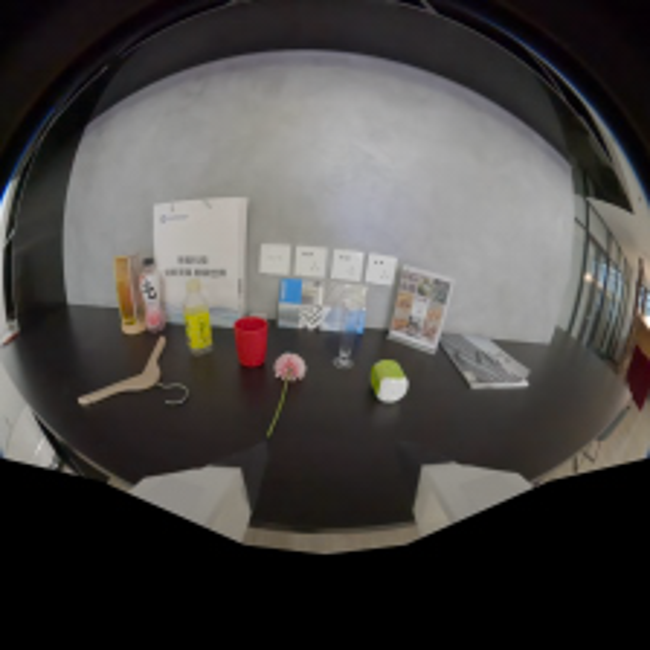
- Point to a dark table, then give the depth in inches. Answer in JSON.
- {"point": [480, 413], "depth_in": 17.1}
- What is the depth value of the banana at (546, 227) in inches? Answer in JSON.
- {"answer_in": null}
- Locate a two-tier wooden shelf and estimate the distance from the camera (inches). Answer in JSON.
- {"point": null, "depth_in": null}
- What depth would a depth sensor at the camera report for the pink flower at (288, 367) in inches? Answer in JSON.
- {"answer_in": 19.5}
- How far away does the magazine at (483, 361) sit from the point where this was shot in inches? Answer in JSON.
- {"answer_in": 24.6}
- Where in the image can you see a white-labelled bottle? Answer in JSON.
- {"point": [152, 297]}
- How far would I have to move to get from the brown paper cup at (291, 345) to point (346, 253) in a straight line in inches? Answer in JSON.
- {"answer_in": null}
